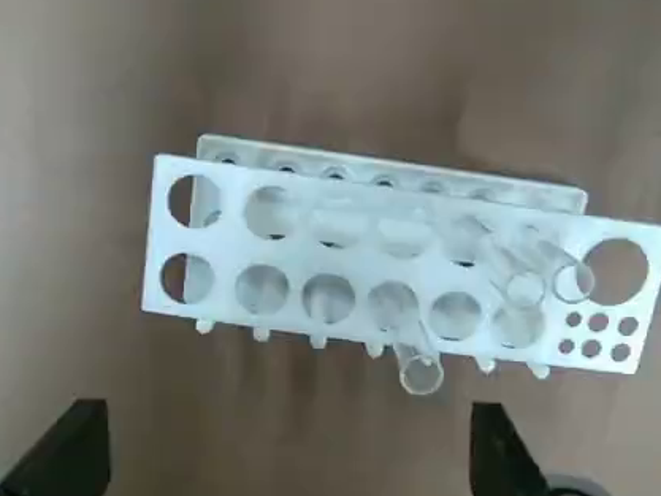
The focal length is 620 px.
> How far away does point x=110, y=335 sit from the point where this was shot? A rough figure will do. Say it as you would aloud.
Thirty-eight centimetres
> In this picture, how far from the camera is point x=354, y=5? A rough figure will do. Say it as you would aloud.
Thirty-three centimetres
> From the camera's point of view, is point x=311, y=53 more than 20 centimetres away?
Yes
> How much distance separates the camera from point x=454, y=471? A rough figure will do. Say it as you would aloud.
Forty centimetres
